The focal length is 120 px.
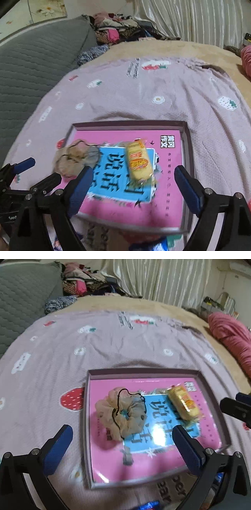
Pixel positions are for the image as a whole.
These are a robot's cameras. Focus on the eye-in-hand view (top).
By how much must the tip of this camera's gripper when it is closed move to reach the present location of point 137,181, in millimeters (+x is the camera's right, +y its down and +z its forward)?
(9, 52, 69)

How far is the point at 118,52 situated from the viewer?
898 mm

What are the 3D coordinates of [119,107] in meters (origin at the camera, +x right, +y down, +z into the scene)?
(-0.018, -0.053, 0.347)

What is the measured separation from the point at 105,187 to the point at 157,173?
11.0 centimetres

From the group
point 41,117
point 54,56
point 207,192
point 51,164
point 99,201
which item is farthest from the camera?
point 54,56

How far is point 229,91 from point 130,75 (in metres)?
0.407

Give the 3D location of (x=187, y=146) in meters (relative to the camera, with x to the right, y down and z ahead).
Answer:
(0.128, 0.042, 0.218)

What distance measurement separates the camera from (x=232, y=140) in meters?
0.194

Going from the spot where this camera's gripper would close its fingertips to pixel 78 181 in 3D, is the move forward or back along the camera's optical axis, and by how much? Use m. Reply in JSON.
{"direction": "back", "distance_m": 0.037}

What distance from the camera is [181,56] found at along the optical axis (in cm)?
56.7

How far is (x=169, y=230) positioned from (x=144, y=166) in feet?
0.428

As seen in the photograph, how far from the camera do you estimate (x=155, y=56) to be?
61.0 centimetres

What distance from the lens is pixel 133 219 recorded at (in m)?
0.164

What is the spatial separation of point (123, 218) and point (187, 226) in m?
0.117

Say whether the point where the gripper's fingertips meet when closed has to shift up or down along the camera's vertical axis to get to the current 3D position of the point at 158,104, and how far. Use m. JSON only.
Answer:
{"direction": "up", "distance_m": 0.107}

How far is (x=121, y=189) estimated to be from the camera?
0.208m

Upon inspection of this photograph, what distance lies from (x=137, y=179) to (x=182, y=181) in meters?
0.118

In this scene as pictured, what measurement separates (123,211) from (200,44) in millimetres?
1412

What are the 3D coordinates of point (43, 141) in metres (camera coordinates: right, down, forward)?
(-0.294, 0.049, 0.350)

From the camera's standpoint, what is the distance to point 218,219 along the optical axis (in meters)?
0.109

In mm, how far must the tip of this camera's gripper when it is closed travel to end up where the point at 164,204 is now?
118

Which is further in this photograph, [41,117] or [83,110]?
[41,117]

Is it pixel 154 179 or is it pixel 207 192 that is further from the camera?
pixel 154 179

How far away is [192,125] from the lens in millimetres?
249

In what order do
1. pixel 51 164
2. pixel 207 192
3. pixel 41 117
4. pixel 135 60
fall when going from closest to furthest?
pixel 207 192, pixel 51 164, pixel 41 117, pixel 135 60

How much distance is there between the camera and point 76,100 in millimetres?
445

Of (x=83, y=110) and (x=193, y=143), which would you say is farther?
(x=83, y=110)
